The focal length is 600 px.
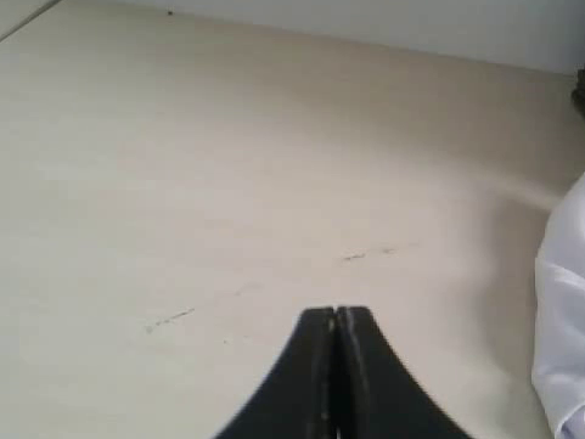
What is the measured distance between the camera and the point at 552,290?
0.34 meters

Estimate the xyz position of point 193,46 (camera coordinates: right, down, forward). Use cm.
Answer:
(-10.1, -17.8, 61.9)

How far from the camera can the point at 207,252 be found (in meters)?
0.38

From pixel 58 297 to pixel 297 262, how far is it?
137 millimetres

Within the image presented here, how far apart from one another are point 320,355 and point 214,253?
0.951ft

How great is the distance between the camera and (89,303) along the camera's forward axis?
341mm

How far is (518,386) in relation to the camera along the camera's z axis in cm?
31.8

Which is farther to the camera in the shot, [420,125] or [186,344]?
[420,125]

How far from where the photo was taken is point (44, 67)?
21.80 inches

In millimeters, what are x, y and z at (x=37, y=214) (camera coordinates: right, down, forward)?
(-162, -4, 395)

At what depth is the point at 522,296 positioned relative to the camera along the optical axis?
1.217 ft

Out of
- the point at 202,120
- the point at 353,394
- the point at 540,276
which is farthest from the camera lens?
the point at 202,120

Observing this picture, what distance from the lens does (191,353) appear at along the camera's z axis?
32.0cm

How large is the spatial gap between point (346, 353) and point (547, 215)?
38.9 cm

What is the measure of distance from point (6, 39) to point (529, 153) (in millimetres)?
501

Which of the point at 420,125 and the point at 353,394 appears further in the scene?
the point at 420,125

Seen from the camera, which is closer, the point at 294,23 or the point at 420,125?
the point at 420,125

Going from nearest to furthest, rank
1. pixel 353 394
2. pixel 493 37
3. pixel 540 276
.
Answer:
1. pixel 353 394
2. pixel 540 276
3. pixel 493 37

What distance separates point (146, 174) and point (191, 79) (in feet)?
0.52

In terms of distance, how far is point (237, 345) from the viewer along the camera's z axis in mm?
326

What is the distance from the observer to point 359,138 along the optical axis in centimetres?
50.7

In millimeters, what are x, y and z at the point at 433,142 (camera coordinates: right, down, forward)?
(122, -66, 510)

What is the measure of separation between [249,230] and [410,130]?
0.660ft
